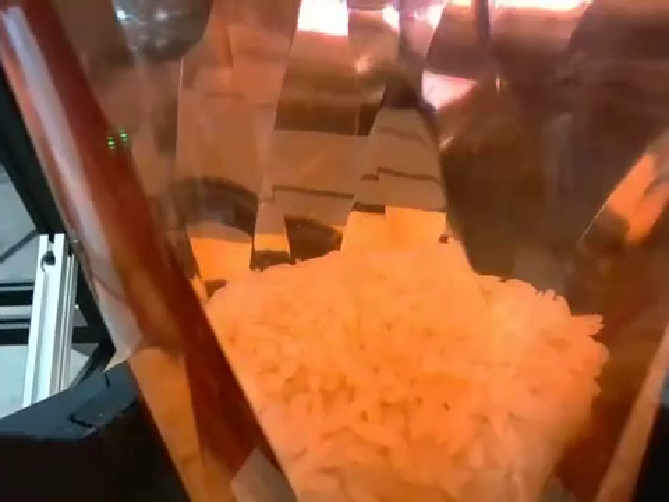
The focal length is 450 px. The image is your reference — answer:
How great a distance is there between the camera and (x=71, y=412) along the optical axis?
0.062m

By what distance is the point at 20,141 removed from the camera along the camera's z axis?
0.924ft

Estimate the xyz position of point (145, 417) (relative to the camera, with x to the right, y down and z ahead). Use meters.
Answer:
(-0.031, 0.027, 0.074)

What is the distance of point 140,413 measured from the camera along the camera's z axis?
6.8 centimetres

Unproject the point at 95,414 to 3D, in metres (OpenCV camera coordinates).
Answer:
(-0.033, 0.023, 0.062)

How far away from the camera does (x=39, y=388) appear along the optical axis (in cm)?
30.4

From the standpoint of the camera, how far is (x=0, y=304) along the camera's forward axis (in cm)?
42.4

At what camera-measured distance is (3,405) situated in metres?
0.333

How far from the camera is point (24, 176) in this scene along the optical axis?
0.970ft

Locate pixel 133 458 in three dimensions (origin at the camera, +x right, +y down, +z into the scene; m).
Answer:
(-0.031, 0.032, 0.069)

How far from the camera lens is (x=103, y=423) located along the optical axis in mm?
62

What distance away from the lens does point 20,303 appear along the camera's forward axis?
0.423m

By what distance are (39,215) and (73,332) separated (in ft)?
0.294
